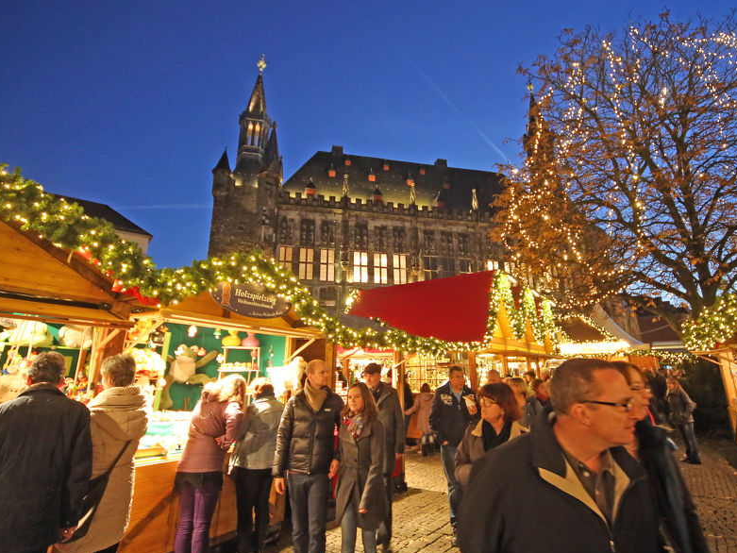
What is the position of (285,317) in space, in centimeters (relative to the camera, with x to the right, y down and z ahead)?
(-114, 58, 561)

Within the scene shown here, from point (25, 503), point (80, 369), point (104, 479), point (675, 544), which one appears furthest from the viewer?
point (80, 369)

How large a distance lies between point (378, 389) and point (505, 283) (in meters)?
7.93

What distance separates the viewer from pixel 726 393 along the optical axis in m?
9.53

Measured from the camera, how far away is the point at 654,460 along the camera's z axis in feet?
4.83

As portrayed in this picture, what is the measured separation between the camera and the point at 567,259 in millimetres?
12700

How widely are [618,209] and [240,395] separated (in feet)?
40.3

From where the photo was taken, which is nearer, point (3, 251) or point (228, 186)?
point (3, 251)

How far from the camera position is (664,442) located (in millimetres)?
1502

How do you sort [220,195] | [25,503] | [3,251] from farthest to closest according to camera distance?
[220,195], [3,251], [25,503]

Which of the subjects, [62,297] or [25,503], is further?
[62,297]

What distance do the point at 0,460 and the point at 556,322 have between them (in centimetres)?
1732

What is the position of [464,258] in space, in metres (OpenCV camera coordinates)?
(8.01, -1.47, 33.74)

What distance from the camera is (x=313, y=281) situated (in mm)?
30065

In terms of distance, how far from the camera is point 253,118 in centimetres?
3172

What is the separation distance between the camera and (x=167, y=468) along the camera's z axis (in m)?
3.89

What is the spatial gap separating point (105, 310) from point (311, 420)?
7.64 feet

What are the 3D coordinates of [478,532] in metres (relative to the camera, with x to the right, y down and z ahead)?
(0.36, 0.83, 1.28)

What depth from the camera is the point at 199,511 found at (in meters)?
3.34

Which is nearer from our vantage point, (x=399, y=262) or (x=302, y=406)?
(x=302, y=406)

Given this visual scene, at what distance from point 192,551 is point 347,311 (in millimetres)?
8092

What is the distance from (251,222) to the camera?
2866 cm

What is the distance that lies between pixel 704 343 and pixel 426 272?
24434 mm
